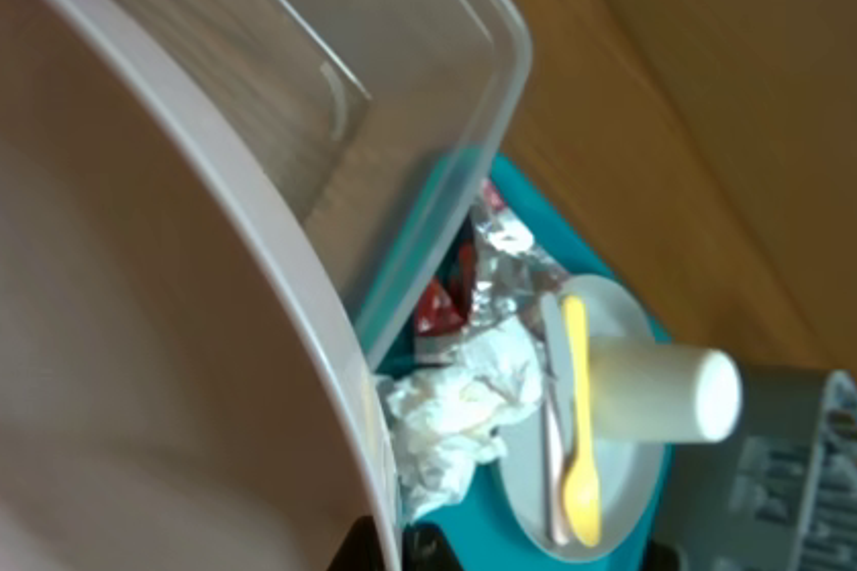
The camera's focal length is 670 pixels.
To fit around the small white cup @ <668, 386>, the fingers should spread 6.1 cm.
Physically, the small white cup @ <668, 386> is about 8.9 cm in length.
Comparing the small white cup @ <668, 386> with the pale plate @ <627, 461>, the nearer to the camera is the small white cup.
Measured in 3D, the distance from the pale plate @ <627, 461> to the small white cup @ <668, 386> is 10.1 cm.
